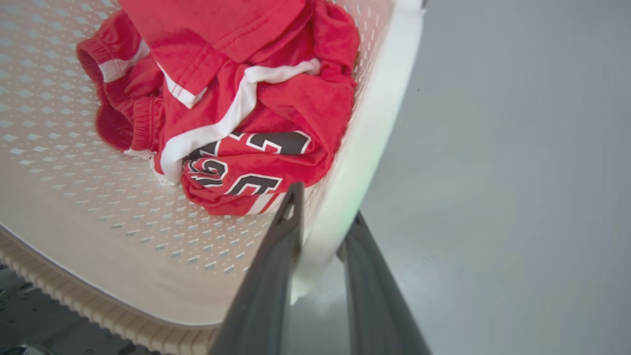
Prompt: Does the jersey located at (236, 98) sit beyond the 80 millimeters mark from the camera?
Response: Yes.

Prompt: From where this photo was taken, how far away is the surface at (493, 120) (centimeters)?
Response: 26.6 centimeters.

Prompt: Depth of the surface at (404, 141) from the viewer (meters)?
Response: 0.285 meters.

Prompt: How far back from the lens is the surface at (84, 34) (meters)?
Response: 0.222 meters.

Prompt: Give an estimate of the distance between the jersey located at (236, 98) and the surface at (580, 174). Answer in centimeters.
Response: 36.6 centimeters.

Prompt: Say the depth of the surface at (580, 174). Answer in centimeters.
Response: 25.1 centimeters.

